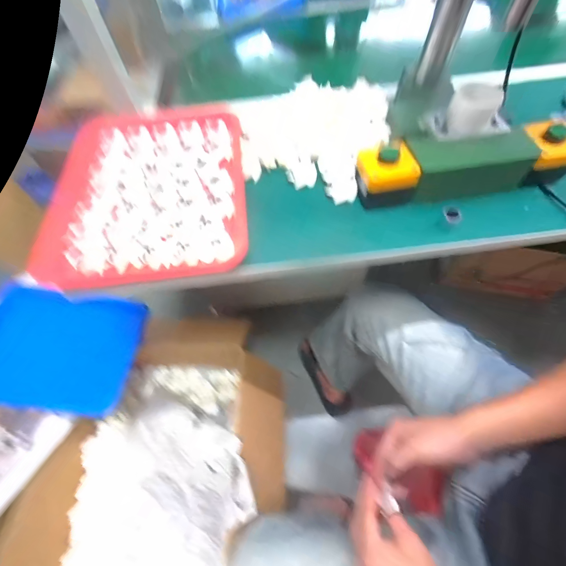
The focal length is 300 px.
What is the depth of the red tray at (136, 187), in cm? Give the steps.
Opposite edges: (31, 248), (248, 248)
Real span ≈ 32.7 cm
Span in pixels = 248 - 31 = 217 px
Distance = focal length × real span / span in pixels = 300 × 32.7 / 217 = 45.2 cm
